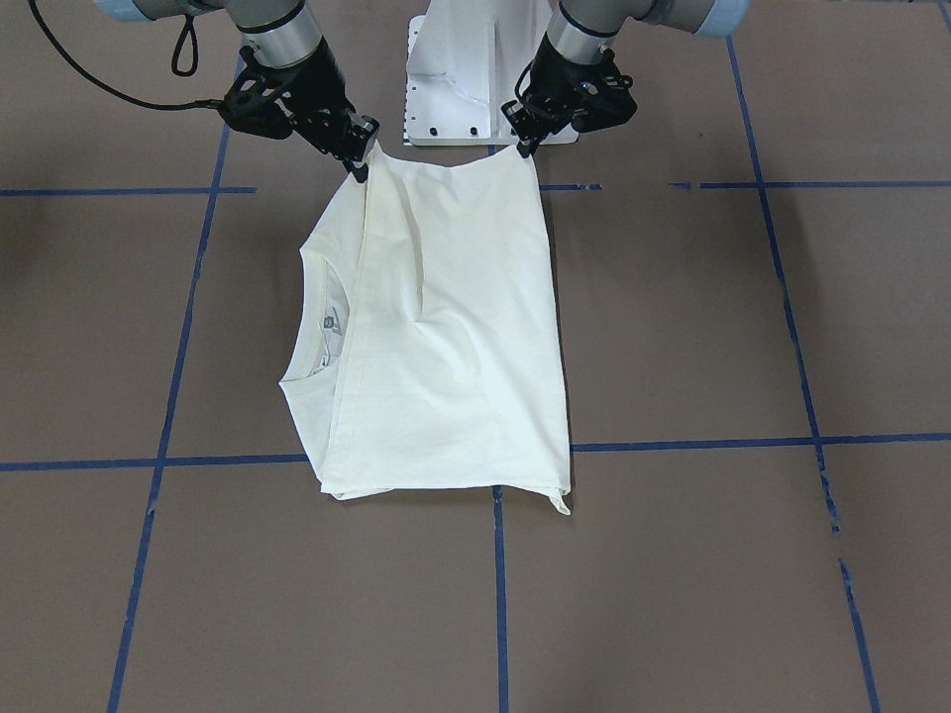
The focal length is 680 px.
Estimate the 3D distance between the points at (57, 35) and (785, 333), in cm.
120.9
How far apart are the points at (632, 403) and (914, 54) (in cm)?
82.1
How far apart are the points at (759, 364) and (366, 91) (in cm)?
72.4
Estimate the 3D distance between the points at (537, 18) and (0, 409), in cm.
85.8
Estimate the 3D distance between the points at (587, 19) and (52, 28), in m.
0.939
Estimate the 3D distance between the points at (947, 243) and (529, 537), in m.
0.747
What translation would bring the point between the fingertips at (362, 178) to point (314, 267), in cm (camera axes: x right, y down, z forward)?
-5.8, 11.7, -1.0
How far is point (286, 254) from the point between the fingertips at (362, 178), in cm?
15.4
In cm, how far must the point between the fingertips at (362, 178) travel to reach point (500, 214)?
19.3
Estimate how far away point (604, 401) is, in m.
0.868
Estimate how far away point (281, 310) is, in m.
0.899
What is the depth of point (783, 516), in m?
0.817
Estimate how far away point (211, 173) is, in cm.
98.0
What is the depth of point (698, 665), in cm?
74.7
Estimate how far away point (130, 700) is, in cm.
70.6
